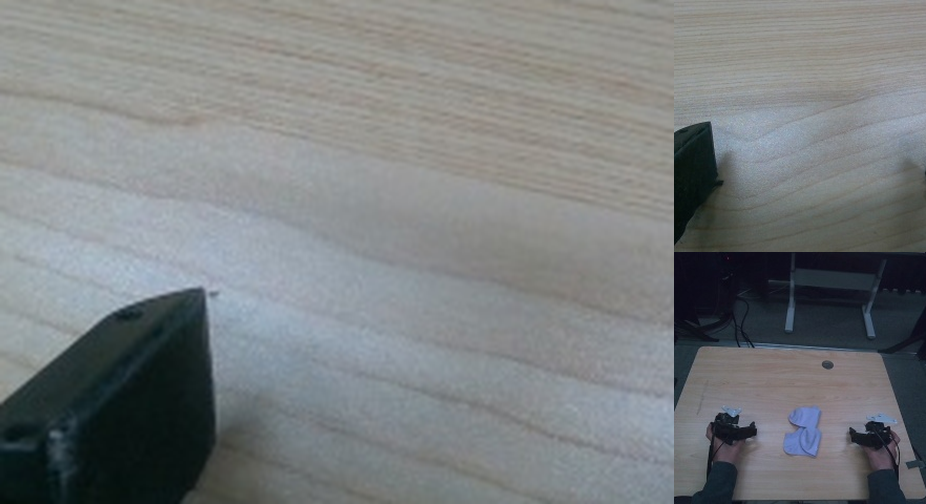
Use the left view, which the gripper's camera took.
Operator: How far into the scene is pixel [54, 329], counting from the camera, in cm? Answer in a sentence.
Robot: Its depth is about 11.6 centimeters.
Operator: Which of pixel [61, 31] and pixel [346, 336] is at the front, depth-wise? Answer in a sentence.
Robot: Pixel [346, 336] is in front.
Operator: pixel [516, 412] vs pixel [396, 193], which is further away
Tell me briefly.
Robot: Pixel [396, 193], by depth.
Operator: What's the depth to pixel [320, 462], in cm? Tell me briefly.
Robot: Approximately 9.9 centimeters.
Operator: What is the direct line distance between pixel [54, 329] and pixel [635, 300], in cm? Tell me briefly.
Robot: Roughly 8.9 centimeters in a straight line.
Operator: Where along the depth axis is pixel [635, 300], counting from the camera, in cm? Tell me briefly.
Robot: About 10.6 centimeters from the camera.
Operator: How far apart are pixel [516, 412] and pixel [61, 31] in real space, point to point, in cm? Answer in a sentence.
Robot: I'd say 11.4 centimeters.
